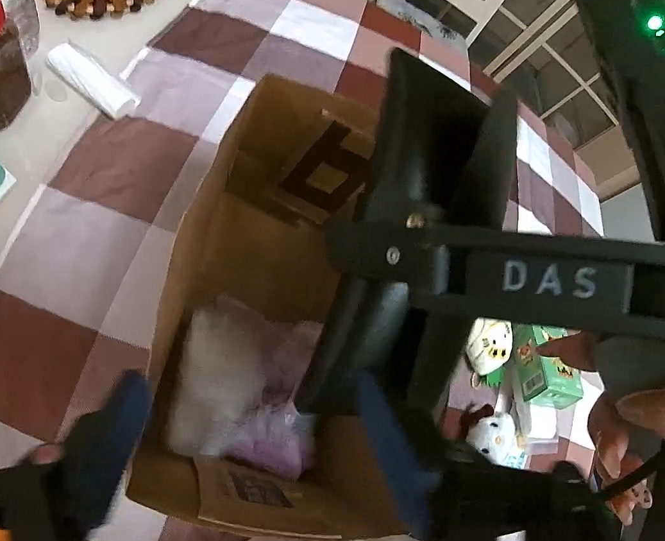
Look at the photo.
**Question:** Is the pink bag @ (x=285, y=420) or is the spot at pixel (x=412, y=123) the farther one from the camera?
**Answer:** The pink bag @ (x=285, y=420)

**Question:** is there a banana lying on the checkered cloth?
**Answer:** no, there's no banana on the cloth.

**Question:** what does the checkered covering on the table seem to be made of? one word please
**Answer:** fabric

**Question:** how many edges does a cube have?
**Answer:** twelve edges

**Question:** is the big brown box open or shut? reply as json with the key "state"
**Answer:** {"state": "open"}

